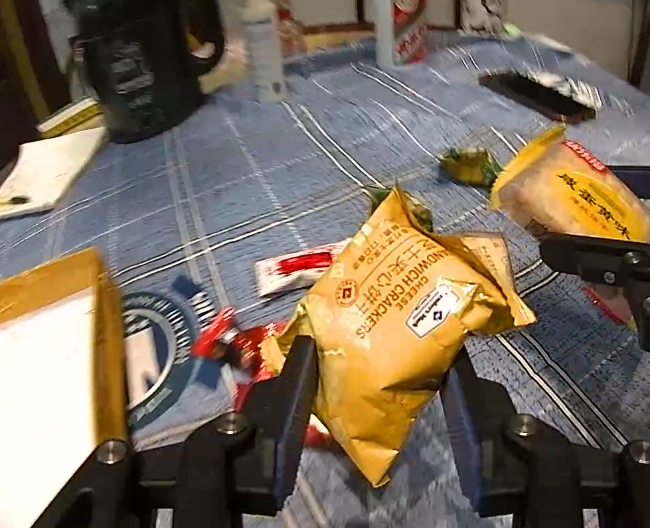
Question: Looking at this photo, what's the depth of the gold cracker packet at (400, 326)?
Answer: 0.102 metres

Question: Which of these is closer to the viewer: pixel (62, 241) or pixel (224, 84)?
Answer: pixel (62, 241)

Question: What depth would a depth sensor at the camera report for pixel (611, 354)?
Answer: 0.198 metres

Question: How far away does pixel (213, 73) sit from the point where this was shot?
Answer: 0.569 metres

Question: Using depth, how far is pixel (213, 73) from pixel (62, 241)?
Answer: 0.357 metres

